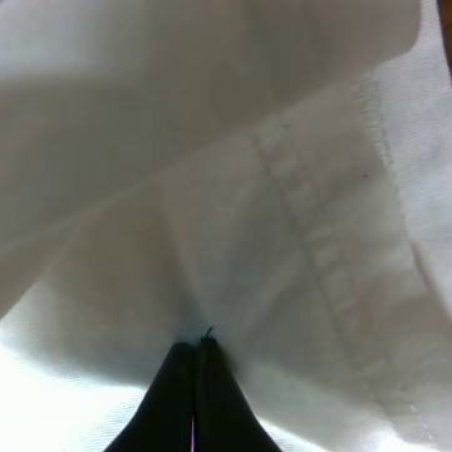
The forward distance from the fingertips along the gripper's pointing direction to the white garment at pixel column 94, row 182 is 1 centimeter.
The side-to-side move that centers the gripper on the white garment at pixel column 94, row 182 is 2 centimeters left.
